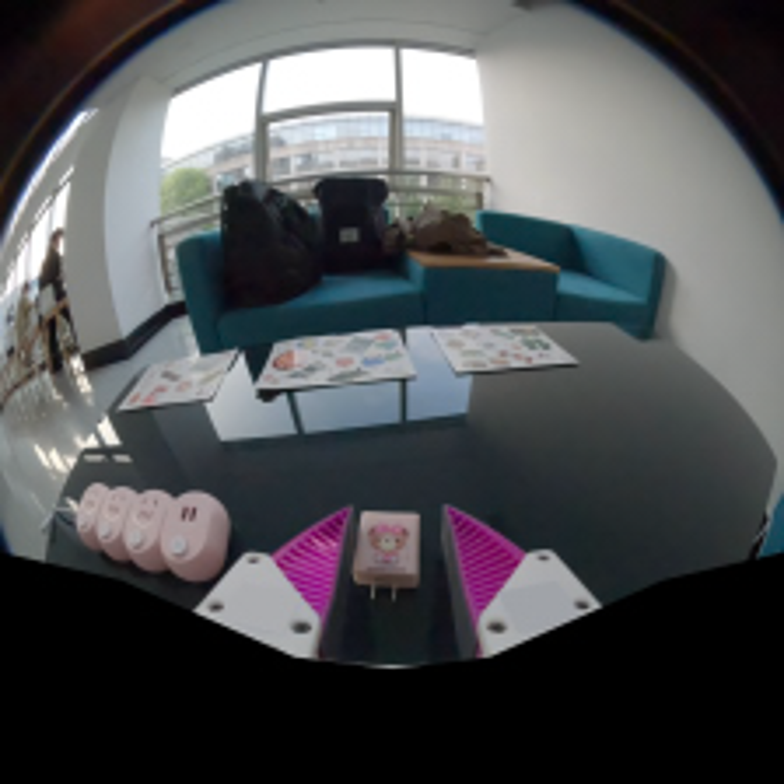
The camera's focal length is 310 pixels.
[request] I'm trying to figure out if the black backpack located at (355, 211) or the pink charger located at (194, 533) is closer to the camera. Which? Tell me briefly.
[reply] The pink charger is the nearer one.
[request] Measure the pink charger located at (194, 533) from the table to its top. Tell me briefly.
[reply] I'd say 3.5 centimetres.
